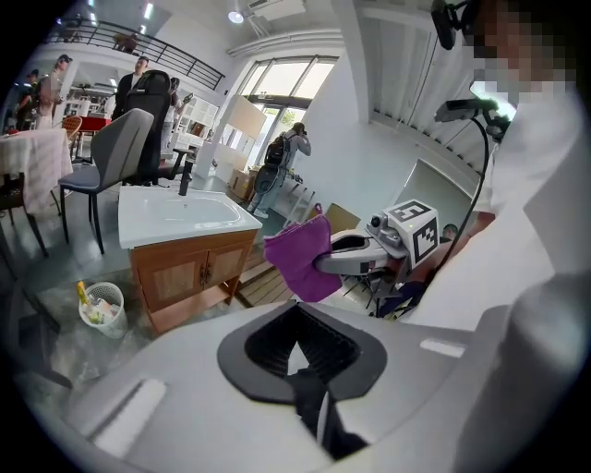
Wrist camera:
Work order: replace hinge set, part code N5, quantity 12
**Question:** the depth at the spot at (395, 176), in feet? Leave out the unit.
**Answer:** 6.8

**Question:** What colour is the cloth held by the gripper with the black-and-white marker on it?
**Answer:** The cloth is purple.

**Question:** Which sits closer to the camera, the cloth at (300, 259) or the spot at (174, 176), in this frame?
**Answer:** cloth at (300, 259)

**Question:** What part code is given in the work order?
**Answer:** Part code N5

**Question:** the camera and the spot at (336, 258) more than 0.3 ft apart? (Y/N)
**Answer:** Y

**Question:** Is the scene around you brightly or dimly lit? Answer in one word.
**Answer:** Brightly

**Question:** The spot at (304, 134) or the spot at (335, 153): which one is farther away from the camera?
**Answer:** spot at (335, 153)

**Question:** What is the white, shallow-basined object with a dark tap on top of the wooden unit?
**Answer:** It is a sink.

